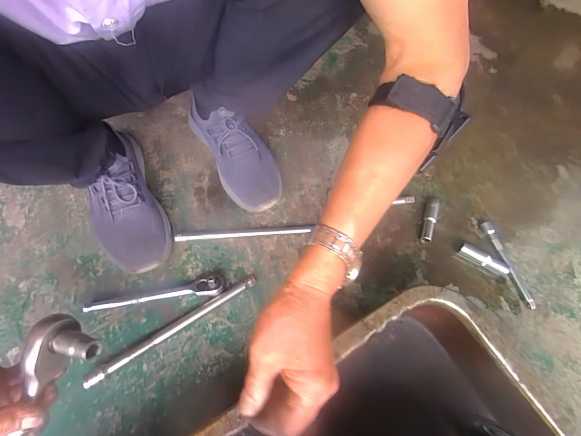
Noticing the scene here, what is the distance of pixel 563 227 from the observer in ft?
1.780

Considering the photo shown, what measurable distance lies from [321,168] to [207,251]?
0.843 feet

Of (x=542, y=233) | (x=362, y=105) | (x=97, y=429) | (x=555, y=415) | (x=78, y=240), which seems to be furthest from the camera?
(x=362, y=105)

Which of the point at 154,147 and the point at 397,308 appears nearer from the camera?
the point at 397,308

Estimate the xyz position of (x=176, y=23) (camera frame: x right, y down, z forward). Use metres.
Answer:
(-0.124, -0.212, 0.323)

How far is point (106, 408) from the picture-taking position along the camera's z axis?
381 mm

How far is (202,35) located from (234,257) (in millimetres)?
308

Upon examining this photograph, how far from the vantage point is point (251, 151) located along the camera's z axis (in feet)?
1.649

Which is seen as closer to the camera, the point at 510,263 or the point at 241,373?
the point at 241,373

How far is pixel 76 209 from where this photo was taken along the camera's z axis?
0.499 m

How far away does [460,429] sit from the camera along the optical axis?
1.133ft

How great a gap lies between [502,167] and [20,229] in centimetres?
88.2

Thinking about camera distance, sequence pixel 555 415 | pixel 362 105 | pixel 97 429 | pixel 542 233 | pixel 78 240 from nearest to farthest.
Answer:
1. pixel 555 415
2. pixel 97 429
3. pixel 78 240
4. pixel 542 233
5. pixel 362 105

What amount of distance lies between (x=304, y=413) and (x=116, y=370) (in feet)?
1.011

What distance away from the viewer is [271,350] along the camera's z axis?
227mm

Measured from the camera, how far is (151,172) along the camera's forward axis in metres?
0.536

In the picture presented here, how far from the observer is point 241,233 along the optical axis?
50.2cm

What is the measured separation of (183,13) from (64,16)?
0.115 meters

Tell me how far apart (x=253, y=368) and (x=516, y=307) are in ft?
1.505

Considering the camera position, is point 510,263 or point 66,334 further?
point 510,263

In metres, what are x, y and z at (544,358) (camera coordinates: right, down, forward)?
(0.380, 0.210, 0.444)

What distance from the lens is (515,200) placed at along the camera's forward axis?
567 mm

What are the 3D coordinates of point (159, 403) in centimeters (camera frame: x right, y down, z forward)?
(-17.2, 24.3, 38.9)
